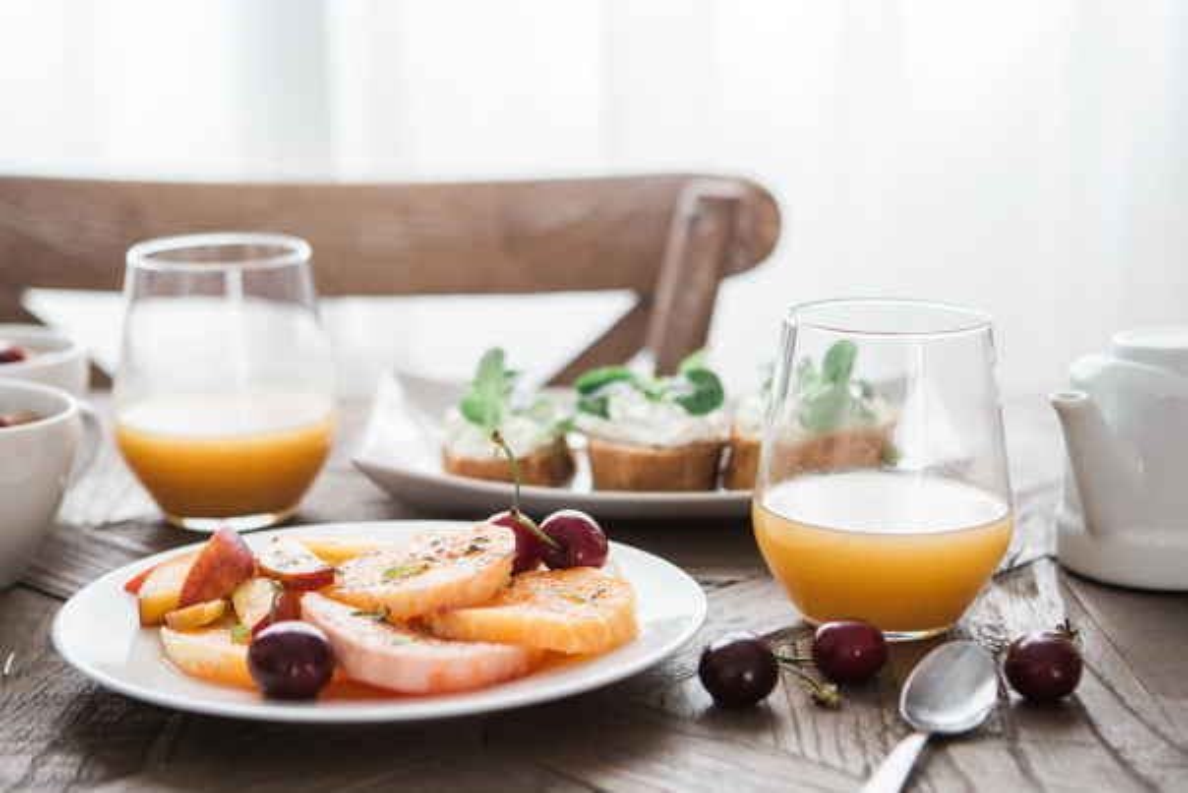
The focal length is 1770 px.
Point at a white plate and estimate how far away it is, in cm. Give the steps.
Pixel: (160, 681)
Edges: (59, 652), (697, 628)
Size in pixels = √((697 - 59)² + (652 - 628)²) = 638 px
Actual size ≈ 21.7 cm
Depth = focal length × actual size / size in pixels = 1770 × 21.7 / 638 = 60.2 cm
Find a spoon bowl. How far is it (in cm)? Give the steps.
Pixel: (950, 689)
Edges: (907, 721), (992, 660)
Size in pixels = √((992 - 907)² + (721 - 660)²) = 105 px
Actual size ≈ 3.5 cm
Depth = focal length × actual size / size in pixels = 1770 × 3.5 / 105 = 59.0 cm
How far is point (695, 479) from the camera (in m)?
0.85
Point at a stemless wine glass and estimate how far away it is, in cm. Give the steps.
Pixel: (884, 465)
Edges: (884, 300), (888, 634)
Size in pixels = √((888 - 884)² + (634 - 300)²) = 334 px
Actual size ≈ 12.0 cm
Depth = focal length × actual size / size in pixels = 1770 × 12.0 / 334 = 63.6 cm
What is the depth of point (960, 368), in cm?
62.7
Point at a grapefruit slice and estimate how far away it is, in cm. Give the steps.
Pixel: (412, 652)
Edges: (301, 616), (524, 673)
Size in pixels = √((524 - 301)² + (673 - 616)²) = 230 px
Actual size ≈ 7.4 cm
Depth = focal length × actual size / size in pixels = 1770 × 7.4 / 230 = 56.9 cm
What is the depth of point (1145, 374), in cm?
70.9
